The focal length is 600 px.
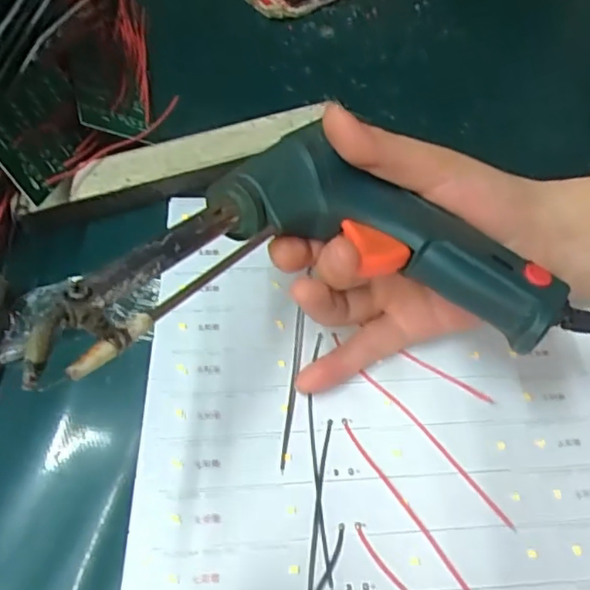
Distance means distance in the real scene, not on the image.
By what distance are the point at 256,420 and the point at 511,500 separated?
116mm

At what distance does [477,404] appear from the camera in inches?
11.14

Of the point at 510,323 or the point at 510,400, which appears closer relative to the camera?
the point at 510,323

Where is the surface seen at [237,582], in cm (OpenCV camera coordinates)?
(-2.3, 11.3, 23.6)

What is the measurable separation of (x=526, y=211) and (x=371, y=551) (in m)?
0.162

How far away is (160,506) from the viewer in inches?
9.96

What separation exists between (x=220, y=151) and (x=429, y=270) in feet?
0.496

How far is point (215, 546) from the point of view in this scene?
0.244m

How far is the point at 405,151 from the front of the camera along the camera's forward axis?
266 millimetres

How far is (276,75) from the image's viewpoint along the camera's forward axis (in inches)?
15.92

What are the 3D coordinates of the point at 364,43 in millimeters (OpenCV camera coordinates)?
(50, -182, 434)

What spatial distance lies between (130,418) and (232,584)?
0.086 m

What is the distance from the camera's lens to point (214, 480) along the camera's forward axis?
0.259m

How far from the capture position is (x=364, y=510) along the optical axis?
253mm

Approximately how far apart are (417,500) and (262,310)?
0.119m

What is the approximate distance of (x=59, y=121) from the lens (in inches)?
13.19

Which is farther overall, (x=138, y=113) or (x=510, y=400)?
(x=138, y=113)

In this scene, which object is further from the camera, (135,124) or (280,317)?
(135,124)

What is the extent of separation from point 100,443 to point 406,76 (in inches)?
12.14

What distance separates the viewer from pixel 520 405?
283mm

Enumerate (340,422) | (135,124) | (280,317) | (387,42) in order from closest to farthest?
1. (340,422)
2. (280,317)
3. (135,124)
4. (387,42)

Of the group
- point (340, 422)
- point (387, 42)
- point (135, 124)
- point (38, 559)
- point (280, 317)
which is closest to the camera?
point (38, 559)

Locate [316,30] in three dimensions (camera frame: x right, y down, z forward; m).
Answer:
(0.016, -0.196, 0.445)
